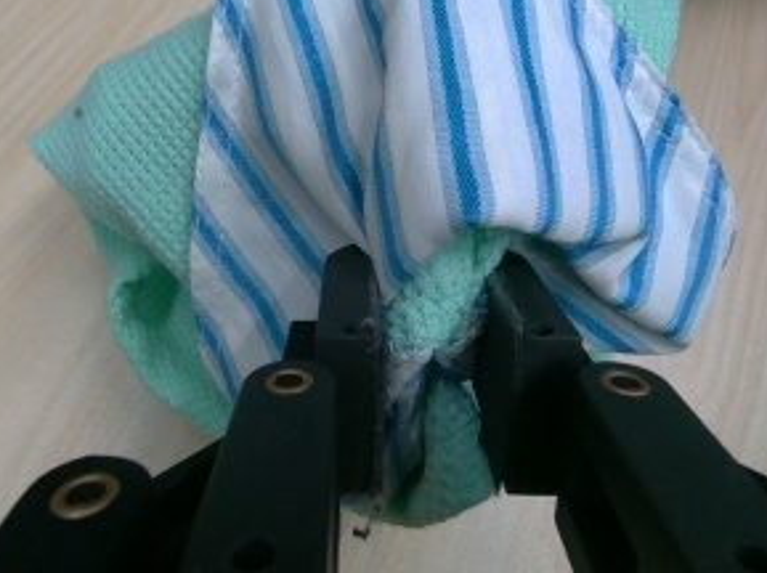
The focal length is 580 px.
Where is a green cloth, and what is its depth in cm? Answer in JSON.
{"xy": [115, 147], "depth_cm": 10.6}
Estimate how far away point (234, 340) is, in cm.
10.5
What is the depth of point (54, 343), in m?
0.16
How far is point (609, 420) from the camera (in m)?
0.07
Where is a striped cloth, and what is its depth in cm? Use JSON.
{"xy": [439, 104], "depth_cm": 8.0}
